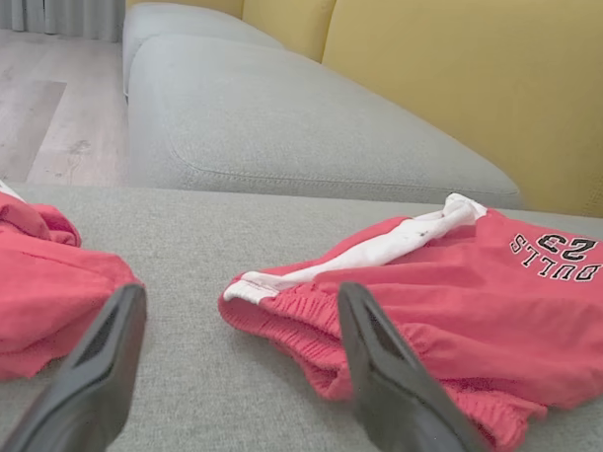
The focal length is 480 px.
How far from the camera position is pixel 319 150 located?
2.206ft

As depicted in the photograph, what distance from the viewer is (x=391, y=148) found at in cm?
72.8

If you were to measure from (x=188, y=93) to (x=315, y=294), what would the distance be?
673 mm

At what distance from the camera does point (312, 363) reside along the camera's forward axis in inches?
8.17

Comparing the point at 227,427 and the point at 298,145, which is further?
the point at 298,145

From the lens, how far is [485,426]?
0.630 feet

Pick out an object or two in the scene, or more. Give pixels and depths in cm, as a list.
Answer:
- garment (478, 313): 24.7 cm

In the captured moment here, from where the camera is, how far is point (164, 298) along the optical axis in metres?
0.256

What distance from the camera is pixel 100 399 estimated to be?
7.2 centimetres

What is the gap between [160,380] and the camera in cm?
20.5

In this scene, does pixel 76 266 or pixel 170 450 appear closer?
pixel 170 450

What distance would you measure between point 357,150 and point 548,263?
15.07 inches

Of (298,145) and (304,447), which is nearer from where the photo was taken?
(304,447)

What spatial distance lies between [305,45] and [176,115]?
45.09 inches

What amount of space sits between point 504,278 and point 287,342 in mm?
176

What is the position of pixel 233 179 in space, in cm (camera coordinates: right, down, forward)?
(-8.4, -5.7, 59.1)

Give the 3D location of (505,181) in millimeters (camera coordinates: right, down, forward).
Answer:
(312, -67, 790)

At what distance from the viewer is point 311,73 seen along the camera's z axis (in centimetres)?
117.4
